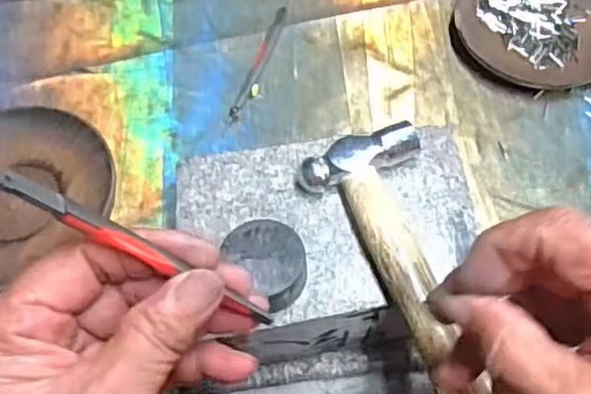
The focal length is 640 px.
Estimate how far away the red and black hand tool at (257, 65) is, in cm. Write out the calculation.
Edges: (287, 9), (233, 123)
Actual size across the line of sight ≈ 8.5 cm
Size in the image = √((287 − 233)² + (123 − 9)²) = 126 px
Depth = focal length × actual size ÷ size in the image = 640 × 8.5 ÷ 126 = 43.2 cm
